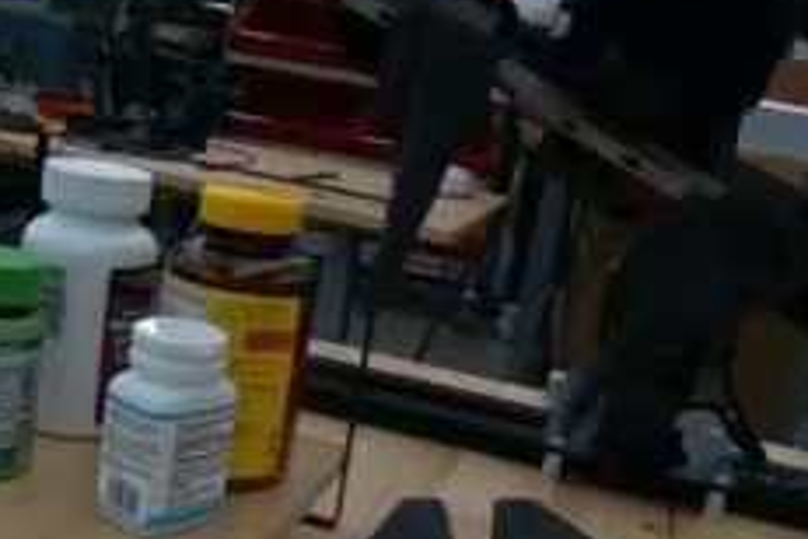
Prompt: For my lab report, what is the width of the small white bottle at <169, 421>?
Response: 51 mm

Prompt: What is the maximum extent of the small white bottle at <169, 421>?
Response: 88 mm

Prompt: Distance from the round white cap at <183, 341> to the small white bottle at <169, 421>?
Response: 32 mm

